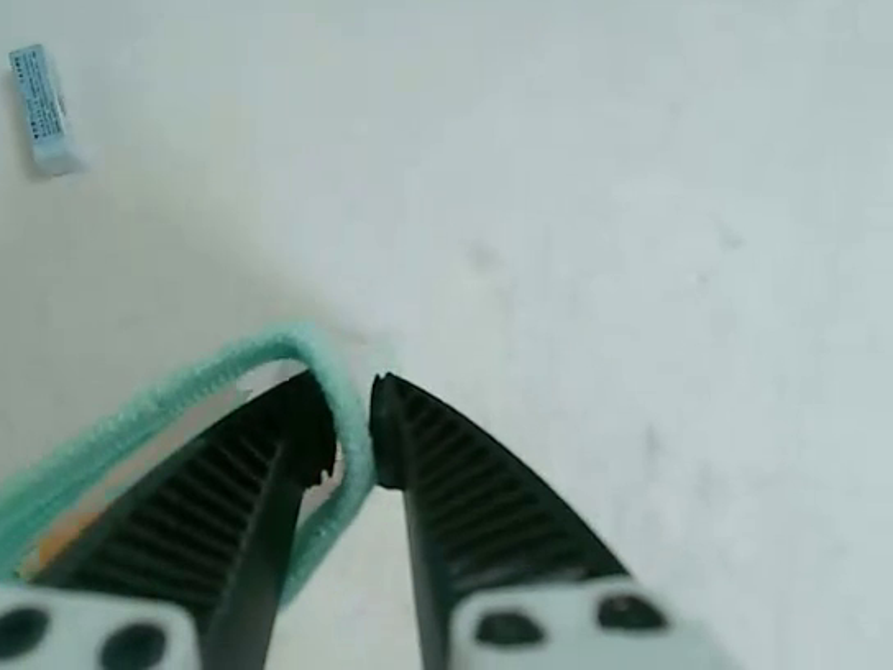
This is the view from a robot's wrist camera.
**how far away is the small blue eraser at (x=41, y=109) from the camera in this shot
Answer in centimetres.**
33.7 centimetres

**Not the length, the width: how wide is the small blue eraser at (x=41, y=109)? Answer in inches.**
0.7 inches

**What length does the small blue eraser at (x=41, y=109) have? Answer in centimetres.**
6.3 centimetres

